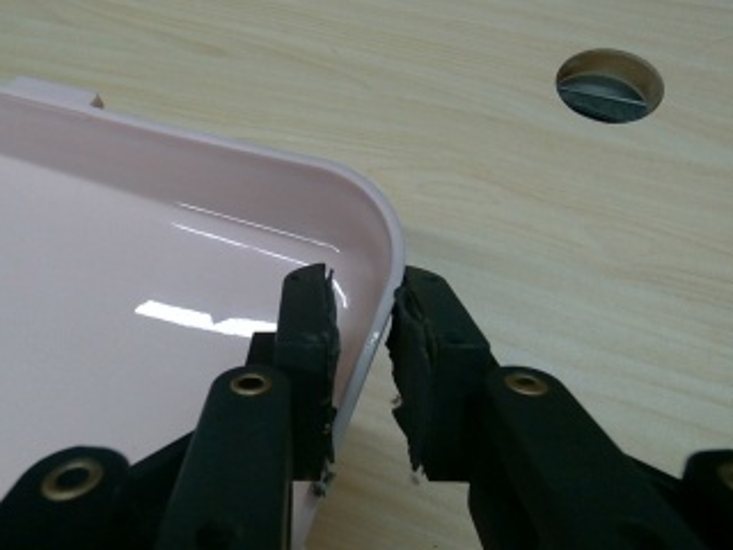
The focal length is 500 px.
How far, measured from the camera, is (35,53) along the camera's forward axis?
29.6 centimetres

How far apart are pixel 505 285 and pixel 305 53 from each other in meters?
0.174

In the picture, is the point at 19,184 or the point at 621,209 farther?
the point at 621,209

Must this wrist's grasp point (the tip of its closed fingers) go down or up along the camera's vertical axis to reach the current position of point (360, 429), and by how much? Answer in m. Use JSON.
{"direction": "down", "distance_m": 0.052}

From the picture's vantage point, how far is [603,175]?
0.790ft

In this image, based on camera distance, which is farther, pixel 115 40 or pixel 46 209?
pixel 115 40

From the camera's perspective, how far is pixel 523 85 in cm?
26.6

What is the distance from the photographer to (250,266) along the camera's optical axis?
17.0 cm

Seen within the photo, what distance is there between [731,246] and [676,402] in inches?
2.95

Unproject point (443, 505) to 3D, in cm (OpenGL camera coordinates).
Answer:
(2.8, -8.4, -18.4)

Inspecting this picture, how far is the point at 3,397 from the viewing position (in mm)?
153

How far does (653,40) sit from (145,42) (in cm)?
28.8

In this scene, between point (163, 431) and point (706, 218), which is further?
point (706, 218)

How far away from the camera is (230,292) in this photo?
16.7cm

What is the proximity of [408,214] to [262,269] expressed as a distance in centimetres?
9.1

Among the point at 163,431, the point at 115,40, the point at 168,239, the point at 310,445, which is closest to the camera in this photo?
the point at 310,445

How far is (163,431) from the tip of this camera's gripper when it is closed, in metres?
0.082

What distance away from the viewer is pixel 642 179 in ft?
0.784

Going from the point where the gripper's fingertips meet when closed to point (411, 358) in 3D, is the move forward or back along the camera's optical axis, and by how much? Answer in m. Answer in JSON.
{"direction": "back", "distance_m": 0.026}

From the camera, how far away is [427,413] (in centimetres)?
7.9

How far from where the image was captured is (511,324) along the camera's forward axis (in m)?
0.212

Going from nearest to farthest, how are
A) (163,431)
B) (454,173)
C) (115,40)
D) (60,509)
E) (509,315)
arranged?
(60,509) < (163,431) < (509,315) < (454,173) < (115,40)

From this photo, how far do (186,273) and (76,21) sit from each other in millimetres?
248

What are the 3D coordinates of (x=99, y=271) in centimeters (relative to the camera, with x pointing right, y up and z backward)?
(-9.8, 0.1, -17.3)

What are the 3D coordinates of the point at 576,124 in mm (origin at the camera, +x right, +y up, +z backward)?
(102, 73, -253)

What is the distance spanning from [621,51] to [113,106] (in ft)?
0.916

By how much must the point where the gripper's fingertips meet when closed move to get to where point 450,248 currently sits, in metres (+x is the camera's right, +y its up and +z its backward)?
(0.039, 0.020, -0.115)
